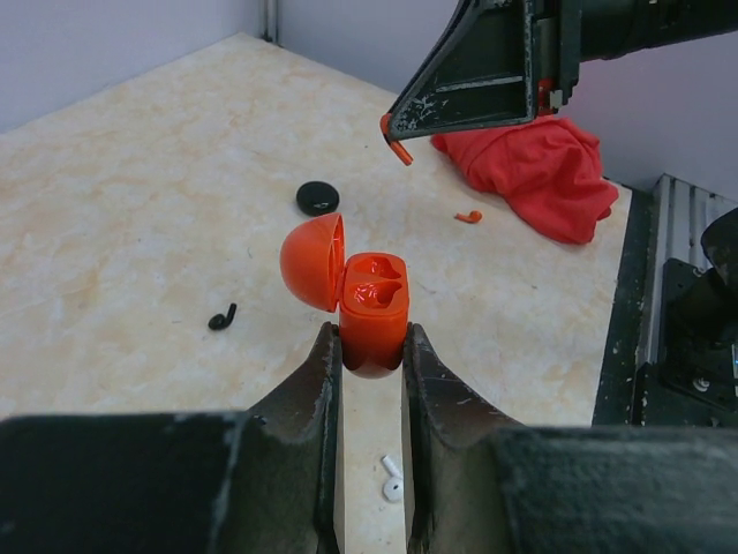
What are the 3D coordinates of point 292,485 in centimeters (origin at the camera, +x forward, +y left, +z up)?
(5.6, 1.0, -2.6)

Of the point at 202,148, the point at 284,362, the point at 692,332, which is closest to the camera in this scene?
the point at 284,362

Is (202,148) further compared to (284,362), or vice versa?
(202,148)

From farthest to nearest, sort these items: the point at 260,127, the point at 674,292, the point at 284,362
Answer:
the point at 260,127 > the point at 674,292 > the point at 284,362

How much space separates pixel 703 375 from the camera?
0.43 metres

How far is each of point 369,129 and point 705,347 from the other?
1.598 ft

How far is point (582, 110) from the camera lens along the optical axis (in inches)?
27.07

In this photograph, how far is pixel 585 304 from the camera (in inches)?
19.27

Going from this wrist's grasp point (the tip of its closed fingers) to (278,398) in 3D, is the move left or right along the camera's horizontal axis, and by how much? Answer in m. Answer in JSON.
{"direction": "left", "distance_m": 0.020}

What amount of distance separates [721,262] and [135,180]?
23.67 inches

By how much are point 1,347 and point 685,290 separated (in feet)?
2.19

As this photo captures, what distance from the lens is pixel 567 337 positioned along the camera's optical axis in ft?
1.49

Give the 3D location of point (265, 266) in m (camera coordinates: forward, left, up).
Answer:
(0.451, 0.109, 0.012)

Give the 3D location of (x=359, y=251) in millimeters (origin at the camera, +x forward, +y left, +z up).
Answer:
(485, 17, 29)

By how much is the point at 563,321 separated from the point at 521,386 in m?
0.10

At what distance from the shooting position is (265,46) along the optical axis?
0.77m

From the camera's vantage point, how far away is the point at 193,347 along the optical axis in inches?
14.94

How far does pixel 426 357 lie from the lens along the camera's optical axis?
0.12 metres

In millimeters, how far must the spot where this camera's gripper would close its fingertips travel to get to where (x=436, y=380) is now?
51

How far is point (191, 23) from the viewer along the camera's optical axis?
69.3cm

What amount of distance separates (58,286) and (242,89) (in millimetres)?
402

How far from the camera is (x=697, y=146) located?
64.9 centimetres

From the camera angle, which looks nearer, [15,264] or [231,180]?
[15,264]

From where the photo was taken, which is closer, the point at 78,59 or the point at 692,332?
the point at 692,332

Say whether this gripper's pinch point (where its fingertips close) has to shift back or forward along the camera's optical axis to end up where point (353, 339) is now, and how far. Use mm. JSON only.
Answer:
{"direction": "back", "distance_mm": 23}

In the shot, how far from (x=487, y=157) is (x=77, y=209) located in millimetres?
462

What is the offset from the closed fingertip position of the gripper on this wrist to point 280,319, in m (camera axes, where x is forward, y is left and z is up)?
(0.264, 0.087, -0.019)
